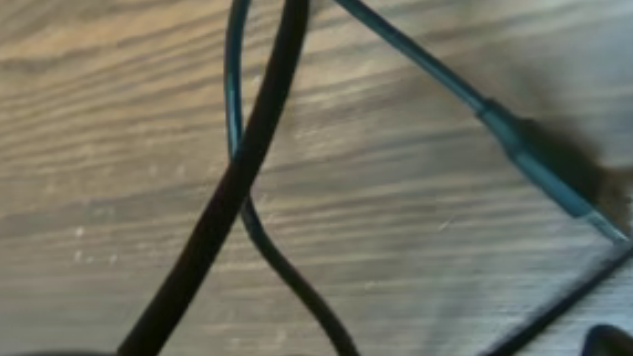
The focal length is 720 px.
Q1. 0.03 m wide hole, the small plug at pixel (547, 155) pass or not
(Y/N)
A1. Y

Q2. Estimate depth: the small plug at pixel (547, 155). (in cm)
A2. 19.5 cm

